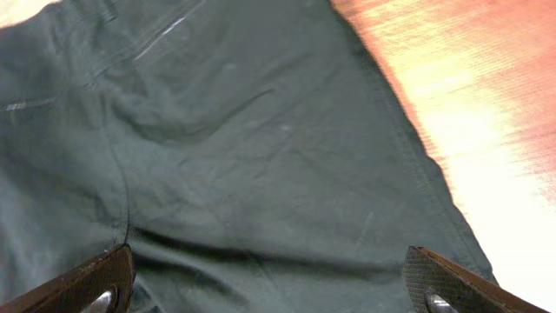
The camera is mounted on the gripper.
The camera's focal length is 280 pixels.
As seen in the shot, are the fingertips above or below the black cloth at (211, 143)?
The fingertips appear below the black cloth at (211, 143) in the shot.

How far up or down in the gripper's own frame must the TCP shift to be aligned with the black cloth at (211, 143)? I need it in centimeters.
In the tool frame, the vertical correction needed to align with the black cloth at (211, 143) is 4.1 centimeters down.

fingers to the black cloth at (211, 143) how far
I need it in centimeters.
The fingertips are 21.7 centimeters from the black cloth at (211, 143).

